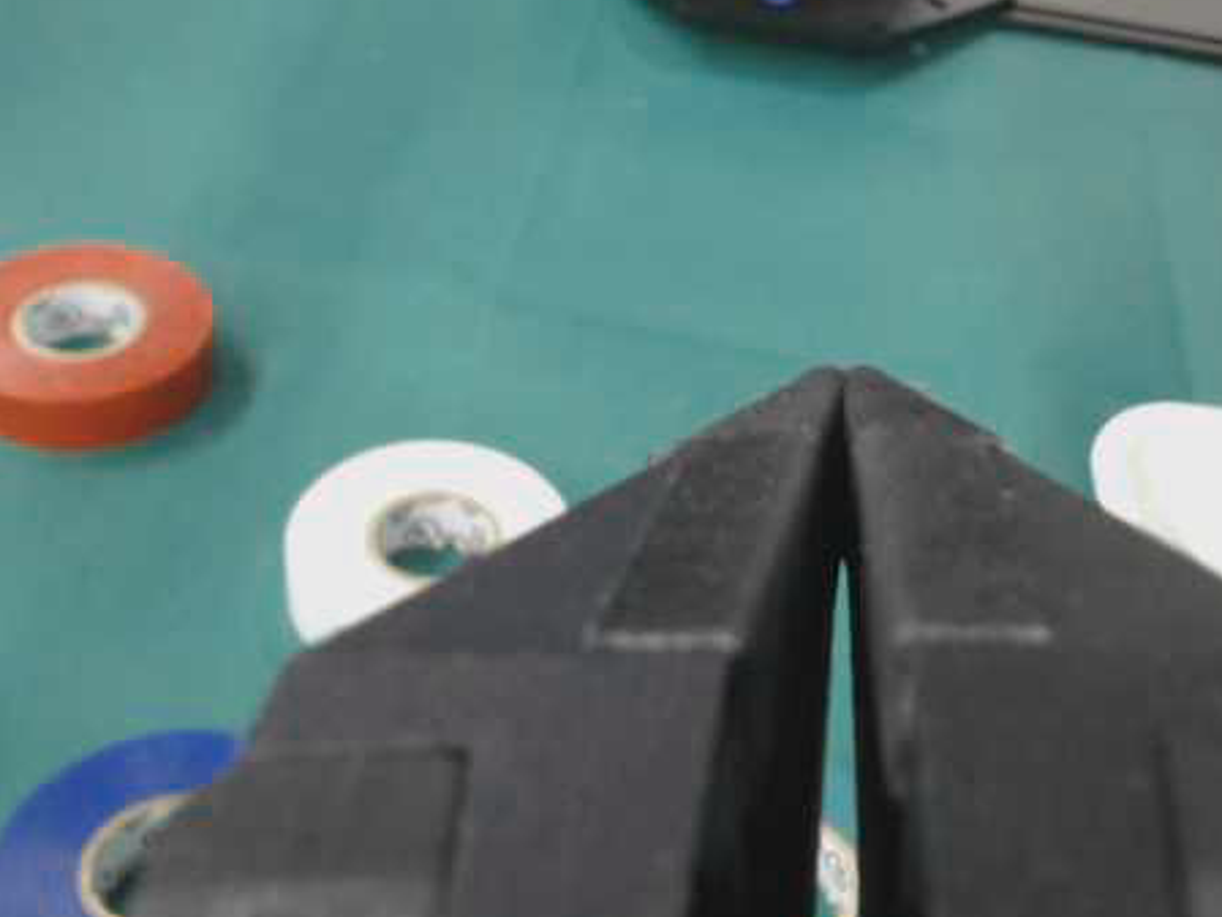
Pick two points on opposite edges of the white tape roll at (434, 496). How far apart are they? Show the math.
True span ≈ 6.8 cm
Opposite edges: (287, 576), (508, 458)
Span in pixels = sqrt((508 - 287)^2 + (576 - 458)^2) = 251 px
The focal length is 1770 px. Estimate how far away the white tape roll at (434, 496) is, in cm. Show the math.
Distance = focal length * true span / span in pixels = 1770 * 6.8 / 251 = 48.0 cm
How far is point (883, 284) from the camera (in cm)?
61.9
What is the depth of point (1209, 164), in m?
0.727
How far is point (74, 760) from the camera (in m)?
0.412
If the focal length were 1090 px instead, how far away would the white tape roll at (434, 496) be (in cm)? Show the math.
Distance = focal length * true span / span in pixels = 1090 * 6.8 / 251 = 29.5 cm
